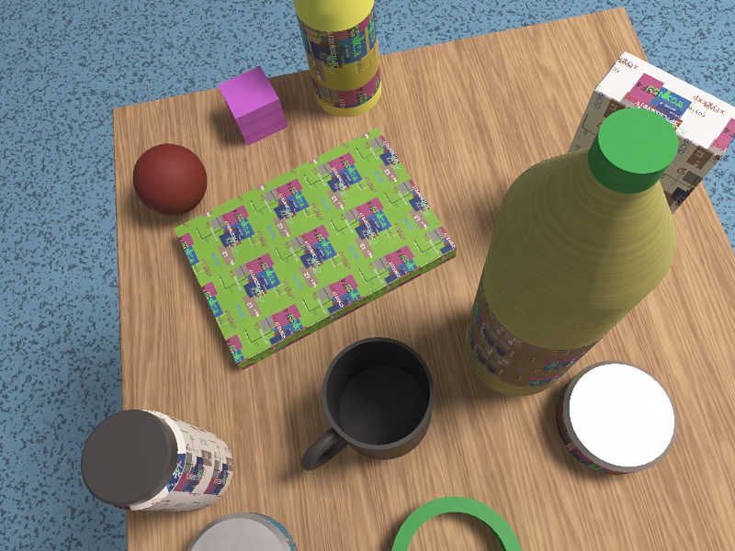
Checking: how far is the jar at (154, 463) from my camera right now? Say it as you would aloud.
thirty-eight centimetres
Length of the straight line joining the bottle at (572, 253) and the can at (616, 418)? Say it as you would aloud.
twenty-four centimetres
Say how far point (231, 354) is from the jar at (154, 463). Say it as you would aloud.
fifteen centimetres
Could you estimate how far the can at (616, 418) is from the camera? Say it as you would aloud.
forty-seven centimetres
